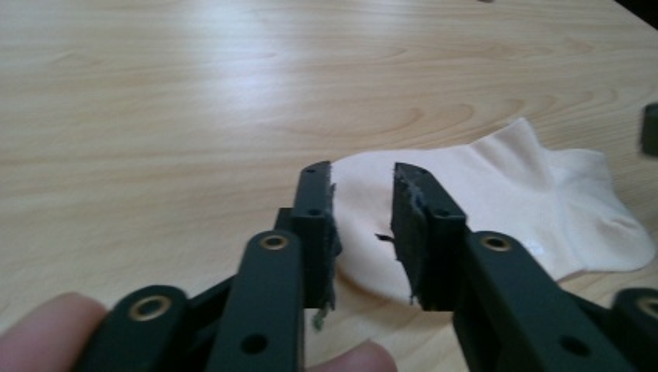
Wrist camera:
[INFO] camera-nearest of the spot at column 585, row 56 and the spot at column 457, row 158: The spot at column 457, row 158
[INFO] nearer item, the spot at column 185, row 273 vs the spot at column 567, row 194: The spot at column 185, row 273
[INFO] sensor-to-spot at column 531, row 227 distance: 16.9 cm
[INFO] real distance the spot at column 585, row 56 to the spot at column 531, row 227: 25.2 cm
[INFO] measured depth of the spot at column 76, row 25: 17.7 cm
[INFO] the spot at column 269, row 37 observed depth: 21.2 cm
